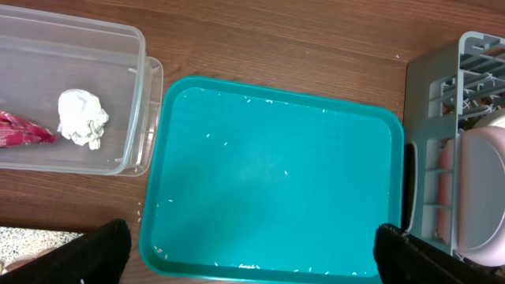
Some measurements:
Should the end effector go left or right so it's aligned with the white tissue at <83, 114>?
Answer:
Left.
Should the end effector go left or right so it's aligned with the red wrapper at <20, 131>?
Answer:
Left.
How far forward along the approach axis does the red wrapper at <20, 131> sit relative to the gripper's fingertips (cm)? Round it.
Answer:
About 24 cm.
